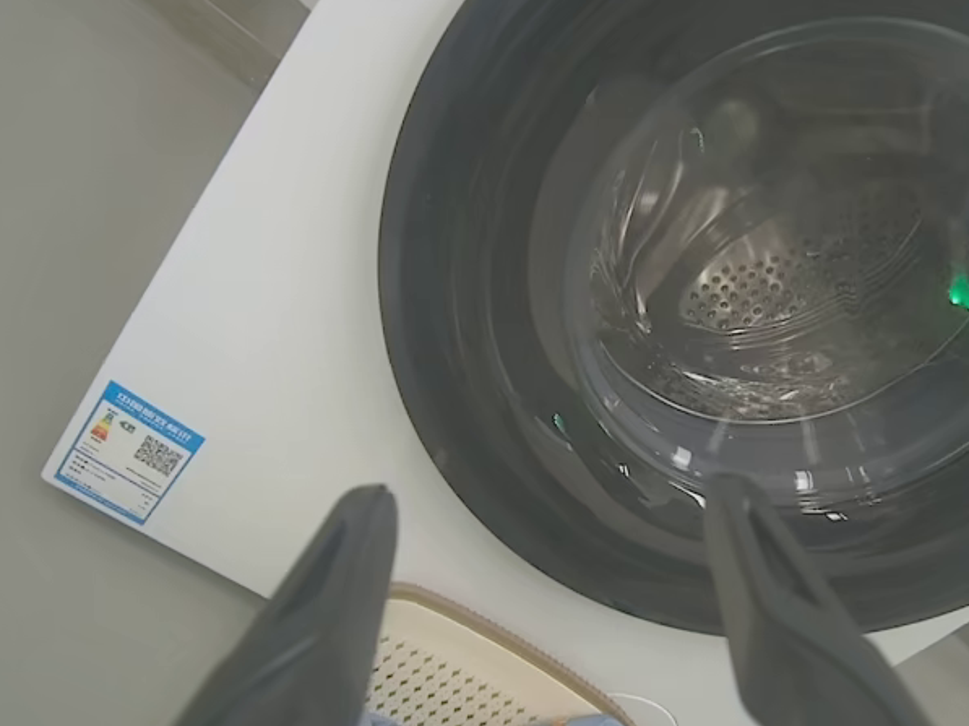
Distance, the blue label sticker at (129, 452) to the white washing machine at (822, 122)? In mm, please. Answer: 482
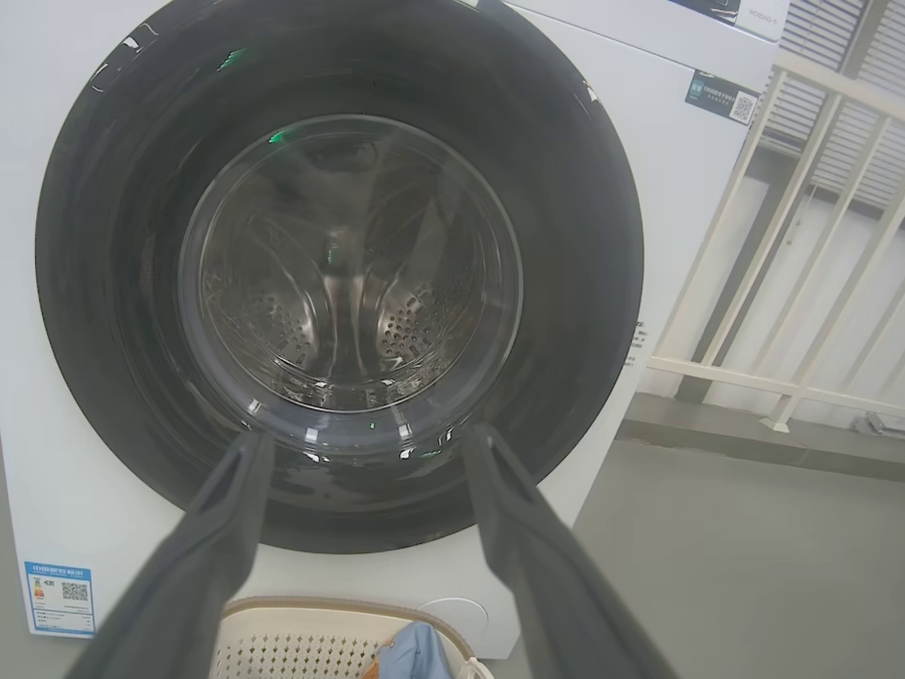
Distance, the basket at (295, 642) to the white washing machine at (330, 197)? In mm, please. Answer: 468
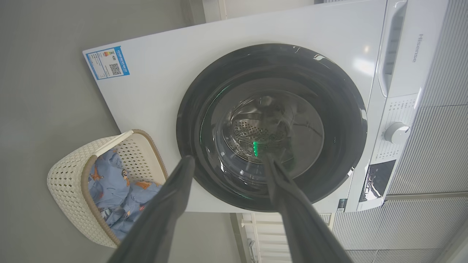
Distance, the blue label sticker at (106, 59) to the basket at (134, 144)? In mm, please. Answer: 232
